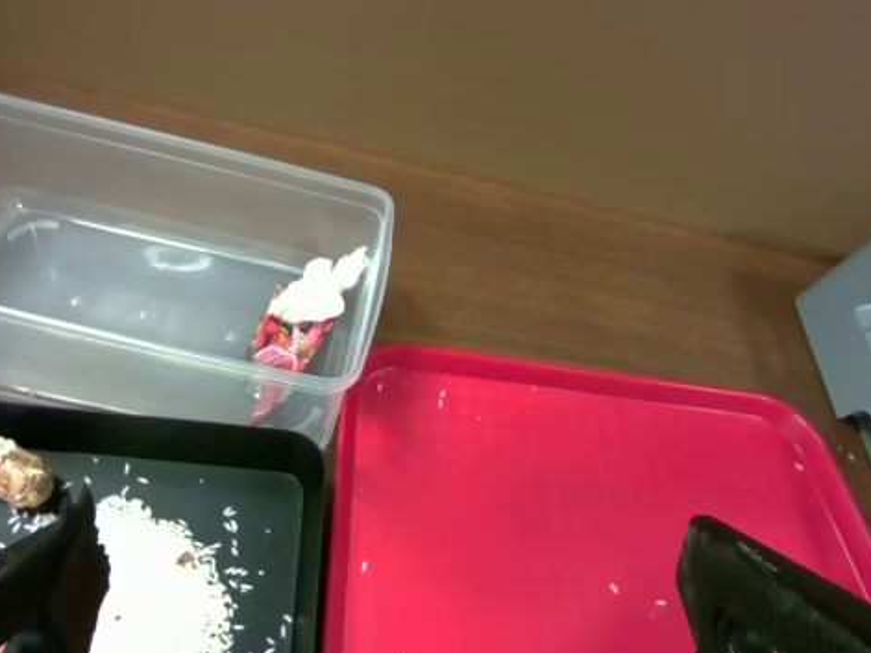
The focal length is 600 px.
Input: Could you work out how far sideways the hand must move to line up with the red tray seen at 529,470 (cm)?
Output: 10.0 centimetres to the right.
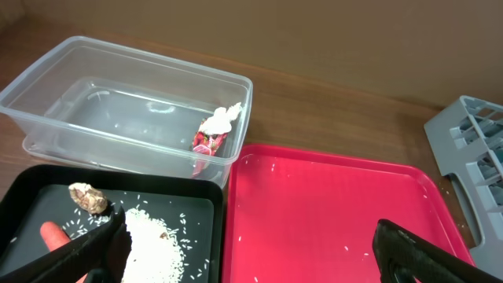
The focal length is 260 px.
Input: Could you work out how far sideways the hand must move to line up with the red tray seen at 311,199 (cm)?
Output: 10.3 centimetres to the right.
